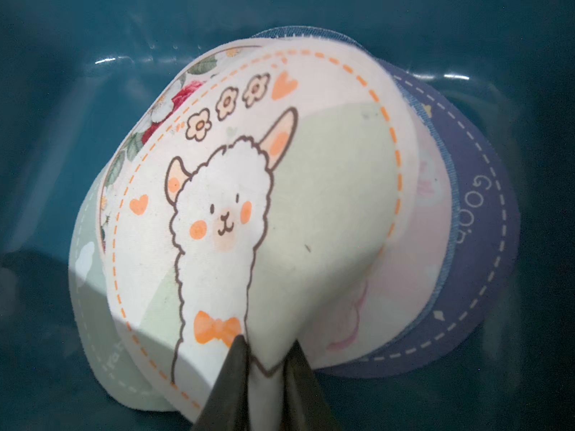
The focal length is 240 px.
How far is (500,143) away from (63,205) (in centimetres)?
28.9

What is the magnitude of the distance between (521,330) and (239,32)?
0.769ft

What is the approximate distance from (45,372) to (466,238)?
0.841 feet

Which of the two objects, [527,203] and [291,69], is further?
[527,203]

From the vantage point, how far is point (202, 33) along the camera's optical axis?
0.177 metres

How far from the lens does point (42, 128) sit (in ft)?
0.602

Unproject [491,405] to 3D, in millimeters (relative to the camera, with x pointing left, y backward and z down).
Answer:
(-96, -124, 84)

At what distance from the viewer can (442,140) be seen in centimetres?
14.0

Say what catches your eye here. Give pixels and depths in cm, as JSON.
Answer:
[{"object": "alpaca coaster", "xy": [232, 209], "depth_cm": 11.0}]

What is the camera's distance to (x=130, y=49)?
0.191m

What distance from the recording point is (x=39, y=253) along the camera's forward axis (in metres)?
0.161

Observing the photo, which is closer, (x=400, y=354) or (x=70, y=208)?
(x=400, y=354)

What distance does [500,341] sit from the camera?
130 mm

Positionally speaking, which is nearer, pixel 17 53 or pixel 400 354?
pixel 400 354

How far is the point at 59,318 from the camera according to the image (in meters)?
0.149

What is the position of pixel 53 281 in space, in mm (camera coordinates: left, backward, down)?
(163, -156, 43)

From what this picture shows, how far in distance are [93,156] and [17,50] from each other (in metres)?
0.088

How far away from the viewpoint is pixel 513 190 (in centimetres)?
13.2
